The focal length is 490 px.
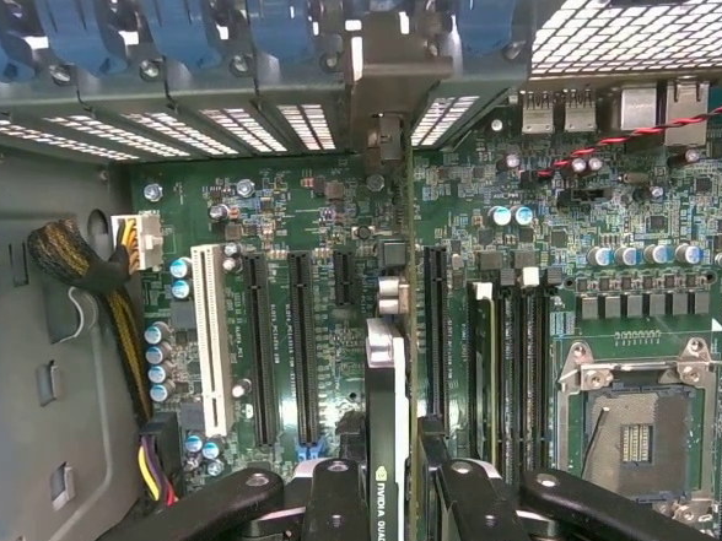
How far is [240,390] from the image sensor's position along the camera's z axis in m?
0.223

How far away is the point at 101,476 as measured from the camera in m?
0.198

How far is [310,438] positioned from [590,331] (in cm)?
14.1

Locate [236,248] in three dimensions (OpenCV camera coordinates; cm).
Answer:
(-5.5, -1.0, 21.5)

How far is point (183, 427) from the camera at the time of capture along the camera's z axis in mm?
227

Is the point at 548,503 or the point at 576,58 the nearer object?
the point at 548,503

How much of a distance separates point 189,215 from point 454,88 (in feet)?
0.479

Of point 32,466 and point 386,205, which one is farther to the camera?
point 386,205

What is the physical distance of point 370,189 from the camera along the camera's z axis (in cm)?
22.0

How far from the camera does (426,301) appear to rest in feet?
0.729

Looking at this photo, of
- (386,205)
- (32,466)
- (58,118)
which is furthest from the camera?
(386,205)

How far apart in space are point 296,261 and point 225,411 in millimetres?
75

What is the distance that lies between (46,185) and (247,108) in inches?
3.70

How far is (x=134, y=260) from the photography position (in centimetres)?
19.5

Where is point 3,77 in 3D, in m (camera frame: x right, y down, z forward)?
(-0.079, -0.042, 0.105)

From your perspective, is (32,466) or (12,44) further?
(32,466)

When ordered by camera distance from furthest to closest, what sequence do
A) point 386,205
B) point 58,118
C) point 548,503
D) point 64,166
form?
point 386,205 > point 64,166 > point 58,118 > point 548,503

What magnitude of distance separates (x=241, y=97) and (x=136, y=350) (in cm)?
14.6

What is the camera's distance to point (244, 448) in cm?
23.2

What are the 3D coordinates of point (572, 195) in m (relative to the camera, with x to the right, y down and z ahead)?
(0.096, -0.034, 0.217)

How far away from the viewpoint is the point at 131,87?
11.0 centimetres

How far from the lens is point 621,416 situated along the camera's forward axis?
0.751ft

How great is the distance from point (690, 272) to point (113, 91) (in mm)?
243
